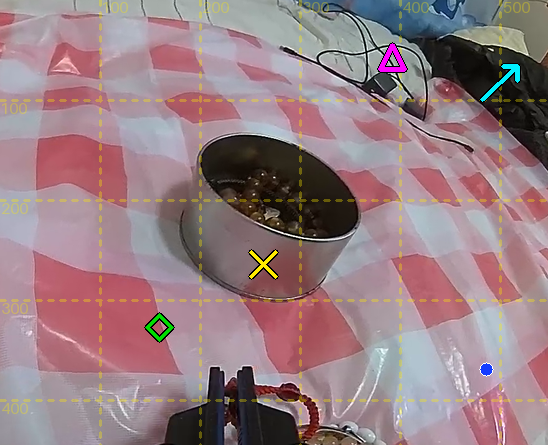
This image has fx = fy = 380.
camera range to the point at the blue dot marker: 22.0 cm.
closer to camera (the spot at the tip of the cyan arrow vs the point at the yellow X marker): The point at the yellow X marker.
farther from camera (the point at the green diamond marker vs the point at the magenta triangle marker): The point at the magenta triangle marker.
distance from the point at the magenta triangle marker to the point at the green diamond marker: 85.1 cm.
